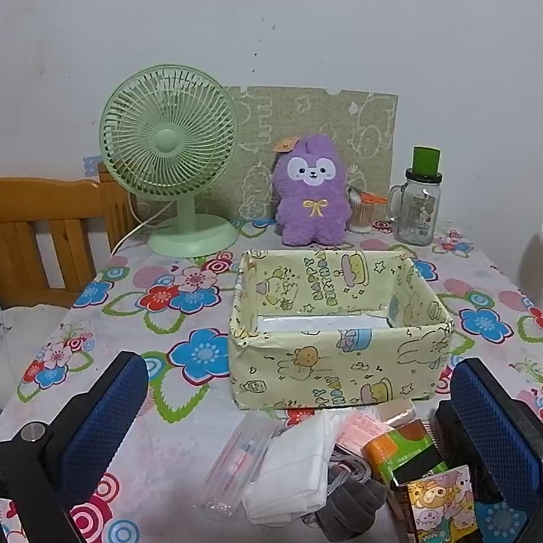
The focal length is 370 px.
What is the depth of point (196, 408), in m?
0.323
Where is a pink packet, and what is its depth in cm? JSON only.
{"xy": [362, 430], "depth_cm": 28.3}
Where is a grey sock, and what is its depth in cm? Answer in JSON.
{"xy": [347, 501], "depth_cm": 21.0}
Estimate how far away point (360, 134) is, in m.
0.737
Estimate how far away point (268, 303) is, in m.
0.438
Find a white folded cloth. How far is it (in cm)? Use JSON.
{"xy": [294, 471], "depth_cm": 21.4}
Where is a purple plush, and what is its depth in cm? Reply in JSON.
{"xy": [312, 192], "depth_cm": 65.8}
